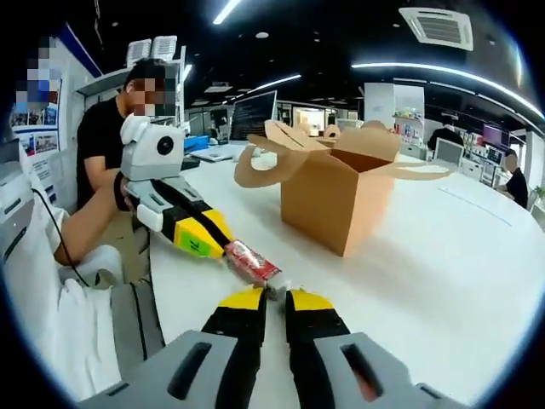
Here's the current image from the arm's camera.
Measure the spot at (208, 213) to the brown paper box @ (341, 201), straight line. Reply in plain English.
The distance is about 13 cm.
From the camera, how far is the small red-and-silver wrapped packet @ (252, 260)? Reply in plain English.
14 cm from the camera.
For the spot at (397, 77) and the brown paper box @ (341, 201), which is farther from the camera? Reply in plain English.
The spot at (397, 77) is farther.
